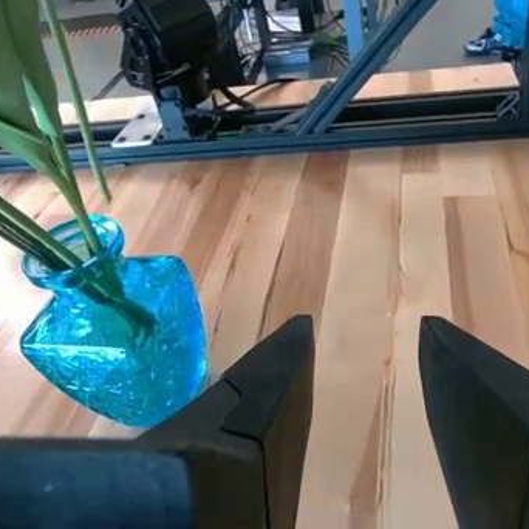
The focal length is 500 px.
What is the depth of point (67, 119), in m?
0.643
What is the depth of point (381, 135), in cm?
49.9
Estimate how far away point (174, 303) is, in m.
0.259
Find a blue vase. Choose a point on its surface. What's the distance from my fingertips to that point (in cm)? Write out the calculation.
Where the fingertips would meet: at (373, 342), depth ≈ 11.0 cm
Blue vase: at (119, 344), depth ≈ 23.0 cm
Ahead = object depth − fingertip depth = 23.0 − 11.0 = 12.0 cm
Right of the fingertips ≈ -10.5 cm
Down from the fingertips ≈ 2.2 cm
Distance = √(ahead² + right² + down²) = √(12.0² + (-10.5)² + 2.2²) = 16.1 cm
